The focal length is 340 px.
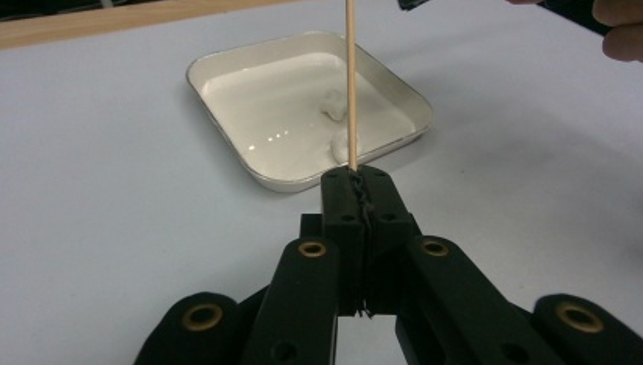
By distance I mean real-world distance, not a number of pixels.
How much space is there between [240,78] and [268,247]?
0.16 metres

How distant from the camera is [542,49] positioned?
0.38m

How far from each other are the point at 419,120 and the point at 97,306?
0.771 feet

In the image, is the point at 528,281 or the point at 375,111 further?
the point at 375,111

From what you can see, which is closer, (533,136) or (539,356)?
(539,356)

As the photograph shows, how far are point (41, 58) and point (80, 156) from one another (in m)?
0.13

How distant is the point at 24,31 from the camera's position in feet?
1.10

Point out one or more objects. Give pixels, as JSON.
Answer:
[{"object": "wooden skewer", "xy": [349, 83]}]

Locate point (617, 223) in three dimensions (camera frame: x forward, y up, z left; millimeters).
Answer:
(225, -28, -199)

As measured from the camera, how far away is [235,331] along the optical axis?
5.5 centimetres

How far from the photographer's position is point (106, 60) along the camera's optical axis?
28.7 centimetres

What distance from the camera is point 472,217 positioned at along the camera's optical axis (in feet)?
0.71

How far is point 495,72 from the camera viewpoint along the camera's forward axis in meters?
0.34

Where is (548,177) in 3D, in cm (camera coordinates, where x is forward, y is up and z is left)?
(24.8, 0.4, -16.8)

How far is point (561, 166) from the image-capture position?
0.843 feet

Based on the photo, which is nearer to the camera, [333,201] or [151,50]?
[333,201]

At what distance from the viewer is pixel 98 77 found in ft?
0.89

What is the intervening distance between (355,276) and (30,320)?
165 mm
